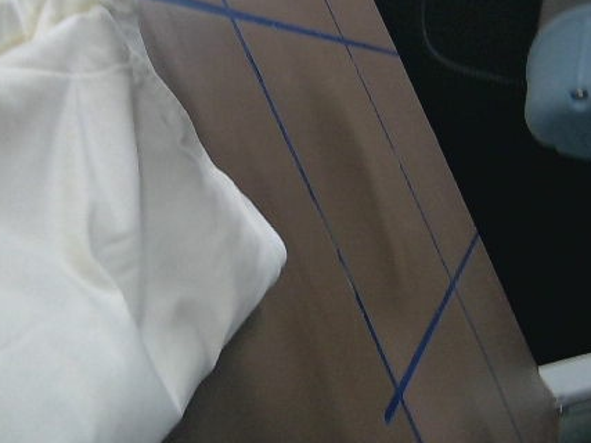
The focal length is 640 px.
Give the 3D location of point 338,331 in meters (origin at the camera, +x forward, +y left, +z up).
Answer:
(0.563, -0.037, -0.096)

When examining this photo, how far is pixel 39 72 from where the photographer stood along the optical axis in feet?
0.986

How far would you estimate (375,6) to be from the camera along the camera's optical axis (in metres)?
1.360

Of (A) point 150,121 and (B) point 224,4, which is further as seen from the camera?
(B) point 224,4

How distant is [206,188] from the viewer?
0.395 meters

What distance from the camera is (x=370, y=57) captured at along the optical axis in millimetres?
1126

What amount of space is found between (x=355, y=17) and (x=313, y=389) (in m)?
0.819

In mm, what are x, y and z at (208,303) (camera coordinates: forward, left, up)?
(362, 50, -47)

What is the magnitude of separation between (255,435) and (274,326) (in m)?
0.094

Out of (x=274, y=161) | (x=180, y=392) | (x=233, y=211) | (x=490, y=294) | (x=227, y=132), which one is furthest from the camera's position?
(x=490, y=294)

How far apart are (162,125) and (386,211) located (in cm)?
49.7

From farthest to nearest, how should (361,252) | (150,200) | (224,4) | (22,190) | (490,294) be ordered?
(490,294) > (361,252) > (224,4) > (150,200) > (22,190)

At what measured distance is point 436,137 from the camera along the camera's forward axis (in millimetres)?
1382

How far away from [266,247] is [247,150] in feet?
0.490

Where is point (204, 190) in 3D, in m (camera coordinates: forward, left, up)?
(0.392, 0.056, 0.019)

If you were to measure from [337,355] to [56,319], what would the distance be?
1.079 feet

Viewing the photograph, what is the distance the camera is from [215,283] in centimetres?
37.1

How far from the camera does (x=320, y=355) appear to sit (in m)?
0.512

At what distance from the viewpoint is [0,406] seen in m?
0.204

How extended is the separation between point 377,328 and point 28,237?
0.438m

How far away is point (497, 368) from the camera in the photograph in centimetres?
104.4

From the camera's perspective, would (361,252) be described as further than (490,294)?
No

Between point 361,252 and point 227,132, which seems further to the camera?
point 361,252
